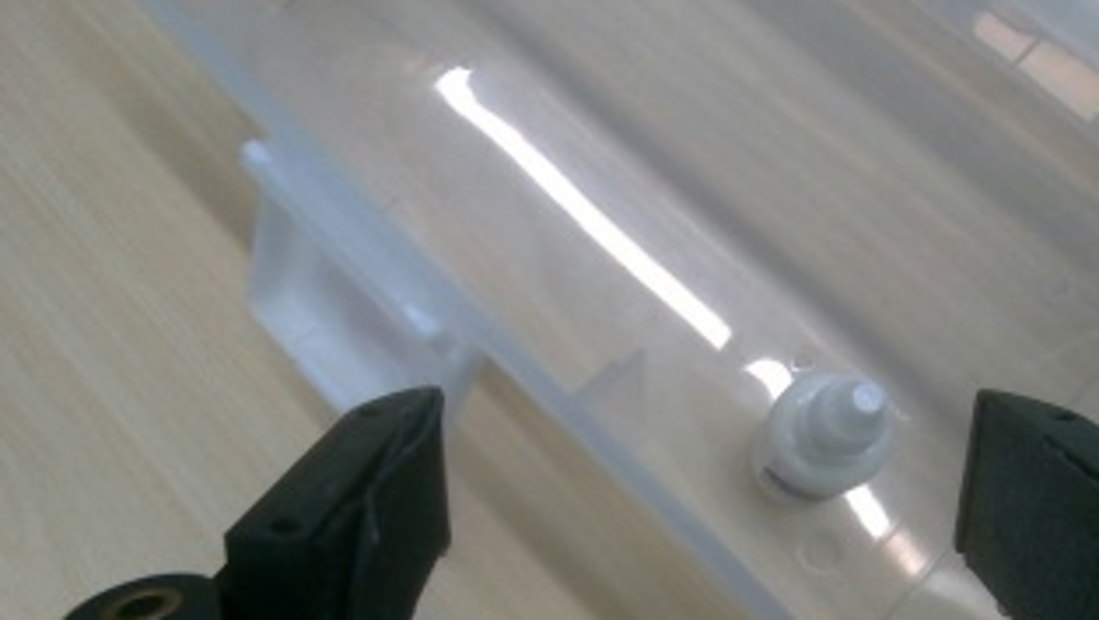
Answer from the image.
breadth of the small white bottle: 0.03 m
the small white bottle camera depth: 0.18 m
